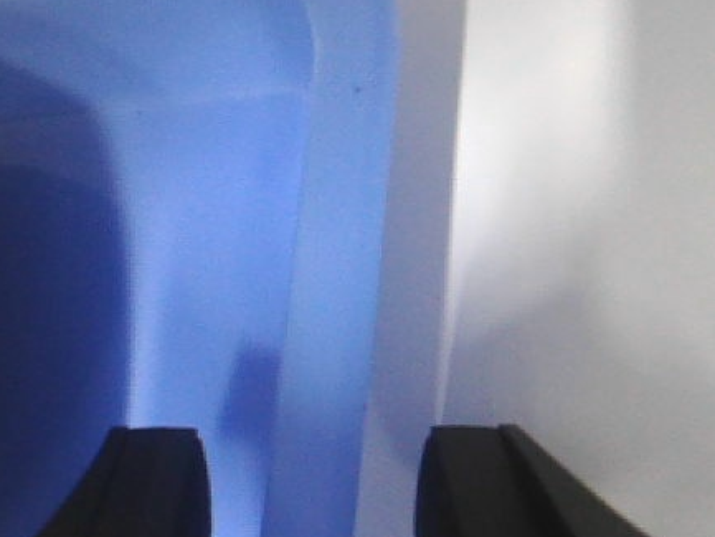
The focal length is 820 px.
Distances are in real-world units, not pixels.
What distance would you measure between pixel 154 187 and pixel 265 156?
28 millimetres

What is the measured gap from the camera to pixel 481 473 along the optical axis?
9.9 centimetres

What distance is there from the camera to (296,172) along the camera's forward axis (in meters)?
0.158

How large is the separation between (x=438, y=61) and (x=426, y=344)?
5.9 cm

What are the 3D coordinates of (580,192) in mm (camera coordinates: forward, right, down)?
(151, 40, -14)

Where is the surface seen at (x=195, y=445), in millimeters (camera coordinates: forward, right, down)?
(104, -21, 23)

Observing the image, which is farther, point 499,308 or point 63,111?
point 63,111

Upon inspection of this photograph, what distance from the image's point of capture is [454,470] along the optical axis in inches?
3.93

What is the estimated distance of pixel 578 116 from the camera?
15.5 centimetres

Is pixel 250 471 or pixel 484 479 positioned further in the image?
pixel 250 471

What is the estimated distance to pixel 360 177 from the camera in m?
0.122

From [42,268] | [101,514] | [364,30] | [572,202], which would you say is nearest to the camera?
[101,514]

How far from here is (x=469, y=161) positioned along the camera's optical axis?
16.1 cm

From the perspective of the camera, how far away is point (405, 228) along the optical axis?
0.161 metres

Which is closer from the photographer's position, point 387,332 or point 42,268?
point 387,332

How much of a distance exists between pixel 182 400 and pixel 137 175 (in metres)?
0.052

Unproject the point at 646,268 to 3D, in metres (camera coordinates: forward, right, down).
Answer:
(0.144, 0.049, 0.000)

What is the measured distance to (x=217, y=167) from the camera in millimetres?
169

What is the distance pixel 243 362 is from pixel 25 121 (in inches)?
3.43

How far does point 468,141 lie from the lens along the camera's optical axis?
0.162m

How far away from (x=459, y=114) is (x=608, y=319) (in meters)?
0.050

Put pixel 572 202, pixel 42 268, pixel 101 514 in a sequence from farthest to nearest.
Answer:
pixel 42 268 → pixel 572 202 → pixel 101 514

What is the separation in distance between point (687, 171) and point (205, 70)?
9.5 cm
